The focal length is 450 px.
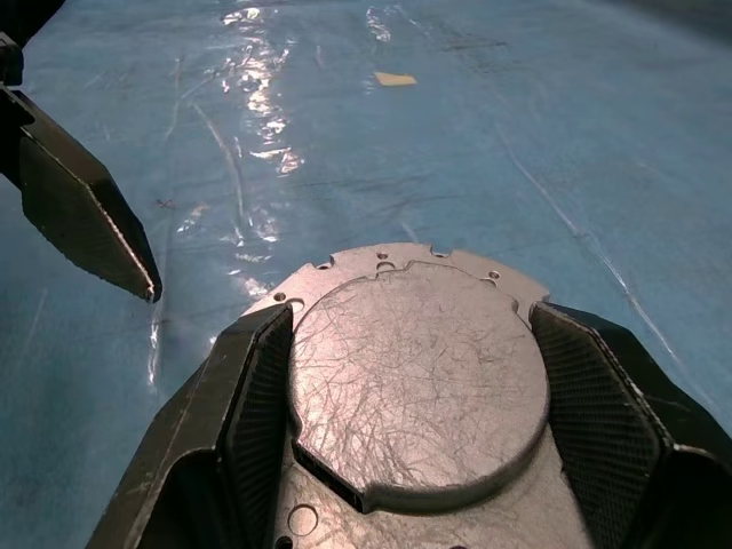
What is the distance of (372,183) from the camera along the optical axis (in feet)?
0.729

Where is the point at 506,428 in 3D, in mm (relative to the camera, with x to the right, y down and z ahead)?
(26, 27, 80)

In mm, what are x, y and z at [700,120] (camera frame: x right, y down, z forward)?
(208, -95, 271)

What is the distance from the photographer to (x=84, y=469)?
0.400 feet

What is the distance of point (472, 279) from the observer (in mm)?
107

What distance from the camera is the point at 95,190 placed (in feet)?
0.359

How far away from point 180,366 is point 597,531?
123 mm

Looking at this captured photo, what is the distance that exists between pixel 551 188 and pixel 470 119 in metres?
0.078

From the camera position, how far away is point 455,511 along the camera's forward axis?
0.075 meters

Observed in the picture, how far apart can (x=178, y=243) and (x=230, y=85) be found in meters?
0.166

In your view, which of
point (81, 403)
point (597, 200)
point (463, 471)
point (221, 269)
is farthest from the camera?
point (597, 200)

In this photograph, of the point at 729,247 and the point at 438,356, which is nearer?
the point at 438,356

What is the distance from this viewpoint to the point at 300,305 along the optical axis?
0.107 m

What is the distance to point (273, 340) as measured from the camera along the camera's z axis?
0.087 metres

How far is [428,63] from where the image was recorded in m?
0.334

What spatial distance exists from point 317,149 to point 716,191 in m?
0.203

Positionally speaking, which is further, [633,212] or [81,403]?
[633,212]

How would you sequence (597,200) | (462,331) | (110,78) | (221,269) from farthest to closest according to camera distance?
(110,78), (597,200), (221,269), (462,331)

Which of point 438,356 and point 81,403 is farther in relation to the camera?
point 81,403

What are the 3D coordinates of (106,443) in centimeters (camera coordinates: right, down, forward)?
(-7.2, 4.8, 12.7)

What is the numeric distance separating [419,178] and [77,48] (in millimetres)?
328

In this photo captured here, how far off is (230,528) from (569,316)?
6.9 centimetres

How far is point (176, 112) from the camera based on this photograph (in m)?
0.278
